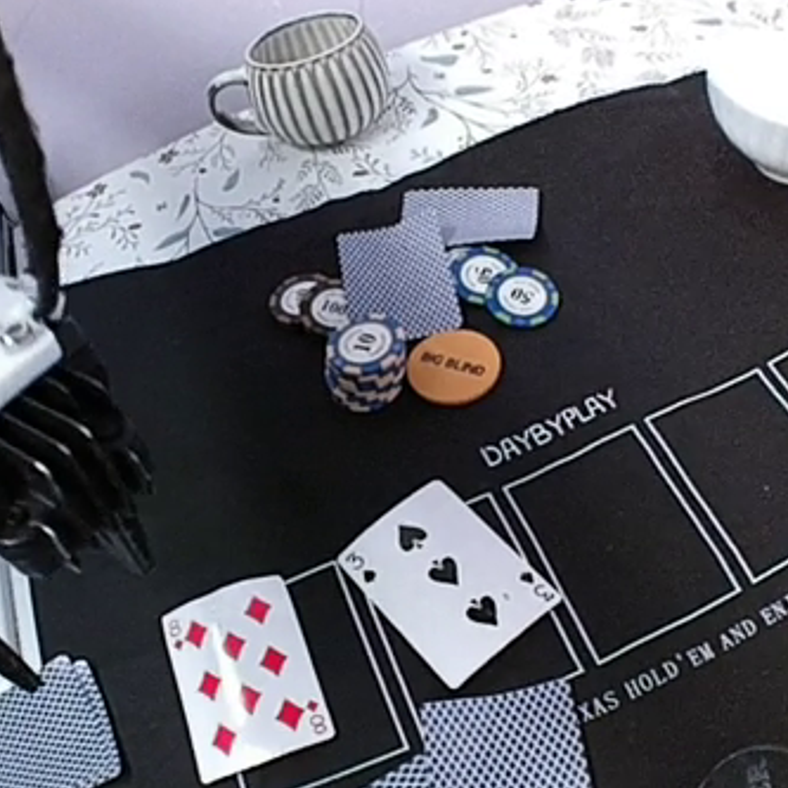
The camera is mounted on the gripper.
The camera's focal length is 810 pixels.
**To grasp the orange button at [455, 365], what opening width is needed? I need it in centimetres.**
4.9 cm

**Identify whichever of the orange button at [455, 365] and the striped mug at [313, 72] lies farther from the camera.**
the striped mug

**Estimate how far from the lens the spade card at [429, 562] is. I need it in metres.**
0.347 m

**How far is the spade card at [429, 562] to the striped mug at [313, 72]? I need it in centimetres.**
34.1 cm

